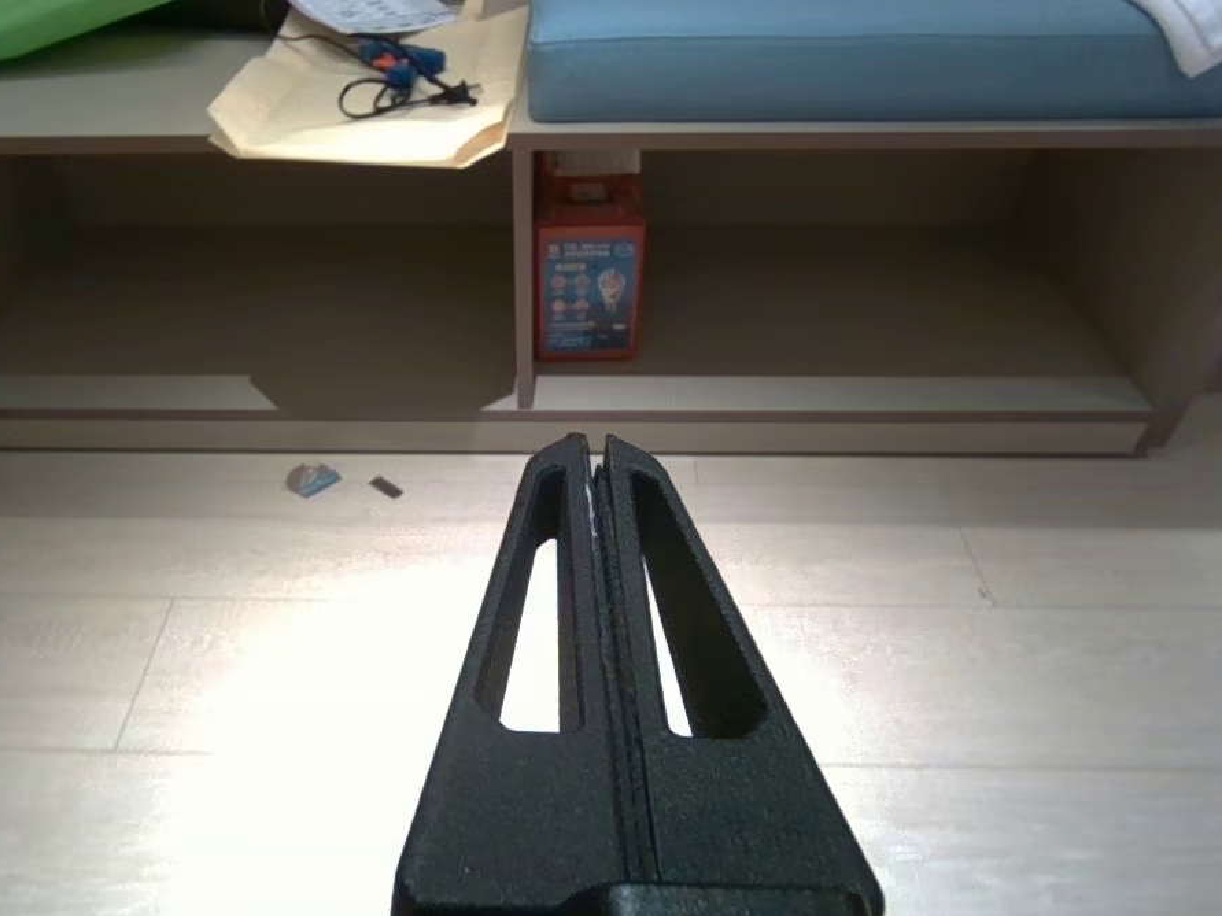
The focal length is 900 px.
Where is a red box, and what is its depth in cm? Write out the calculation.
Position in the image: (587, 207)
Opposite edges: (587, 358), (592, 177)
Size in the image = sqrt((592 - 587)^2 + (358 - 177)^2) = 181 px
Actual size ≈ 22.7 cm
Depth = focal length * actual size / size in the image = 900 * 22.7 / 181 = 112.9 cm
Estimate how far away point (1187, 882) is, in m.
0.765
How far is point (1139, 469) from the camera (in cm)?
113.7
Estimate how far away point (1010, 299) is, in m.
1.277
